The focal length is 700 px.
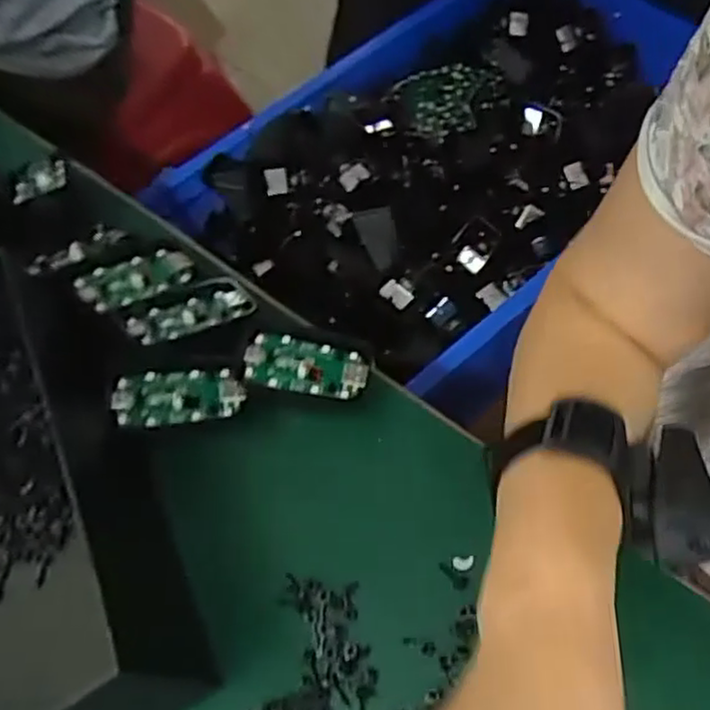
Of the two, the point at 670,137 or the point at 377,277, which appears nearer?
the point at 670,137

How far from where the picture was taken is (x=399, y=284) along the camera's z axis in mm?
681

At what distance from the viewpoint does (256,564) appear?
37.8 cm

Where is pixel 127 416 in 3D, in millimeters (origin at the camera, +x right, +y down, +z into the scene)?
(-111, 34, 405)

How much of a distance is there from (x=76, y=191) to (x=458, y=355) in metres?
0.300

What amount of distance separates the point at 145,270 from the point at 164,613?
0.206 metres

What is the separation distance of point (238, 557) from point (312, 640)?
6.1cm

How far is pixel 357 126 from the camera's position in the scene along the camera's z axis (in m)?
0.775

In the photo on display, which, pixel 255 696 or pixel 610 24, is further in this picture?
pixel 610 24

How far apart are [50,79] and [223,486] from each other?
25.06 inches

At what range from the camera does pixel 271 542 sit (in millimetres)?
380

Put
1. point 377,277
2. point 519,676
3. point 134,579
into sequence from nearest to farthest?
point 519,676 → point 134,579 → point 377,277

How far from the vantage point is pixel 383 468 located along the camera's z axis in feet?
1.250

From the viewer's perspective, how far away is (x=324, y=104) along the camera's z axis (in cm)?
79.2

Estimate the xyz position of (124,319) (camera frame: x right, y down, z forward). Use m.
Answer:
(-0.120, -0.018, 0.437)

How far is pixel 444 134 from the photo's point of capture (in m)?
0.765

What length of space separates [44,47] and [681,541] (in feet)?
2.613

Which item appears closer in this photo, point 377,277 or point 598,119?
point 377,277

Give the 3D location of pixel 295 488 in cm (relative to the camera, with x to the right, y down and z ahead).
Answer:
(-2.7, 7.3, 39.1)

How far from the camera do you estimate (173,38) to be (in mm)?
1046

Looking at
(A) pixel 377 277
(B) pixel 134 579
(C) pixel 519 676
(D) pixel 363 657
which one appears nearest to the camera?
(C) pixel 519 676

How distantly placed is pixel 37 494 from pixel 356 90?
0.583 metres

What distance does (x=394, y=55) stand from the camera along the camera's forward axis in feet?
2.712
